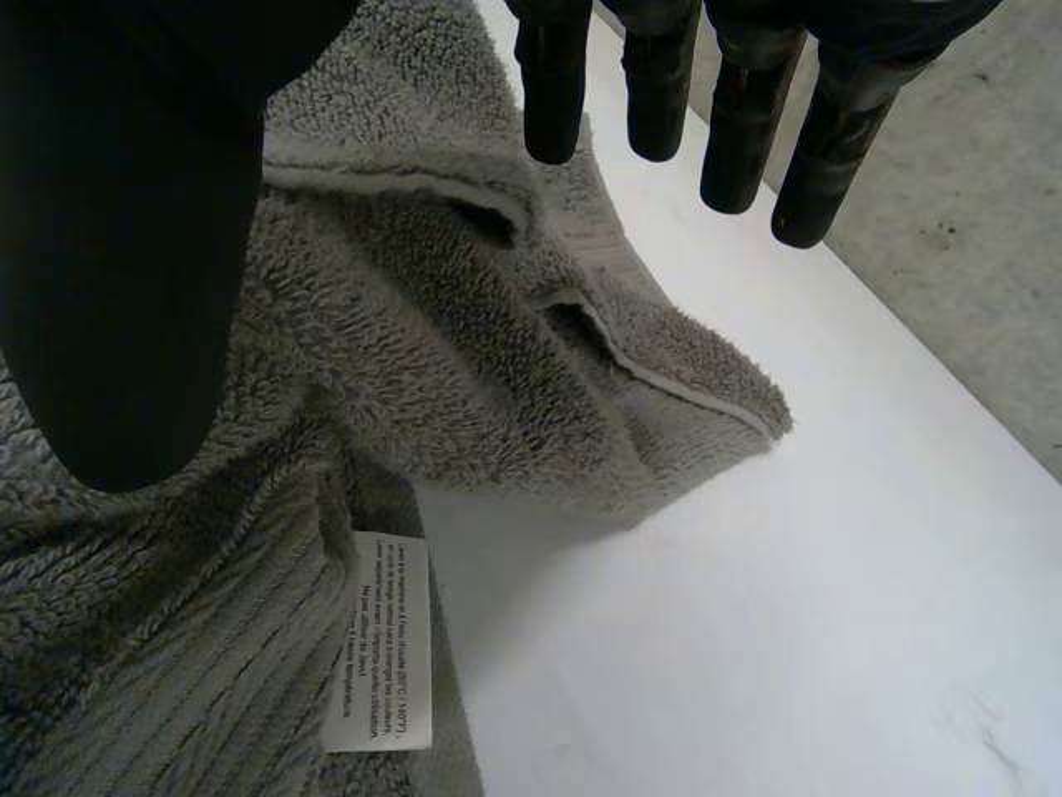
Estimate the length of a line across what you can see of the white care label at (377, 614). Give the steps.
Actual size ≈ 4.8 cm
Endpoints: (377, 533), (377, 751)
Size in the image = 751 - 533 = 218 px
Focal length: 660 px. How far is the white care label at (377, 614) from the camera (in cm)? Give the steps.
Depth = focal length · actual size / size in the image = 660 · 4.8 / 218 = 14.5 cm
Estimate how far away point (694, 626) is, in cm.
20.3
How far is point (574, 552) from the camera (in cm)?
19.7
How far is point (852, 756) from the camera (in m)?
0.20
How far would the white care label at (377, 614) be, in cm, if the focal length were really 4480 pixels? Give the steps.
Depth = focal length · actual size / size in the image = 4480 · 4.8 / 218 = 98.6 cm
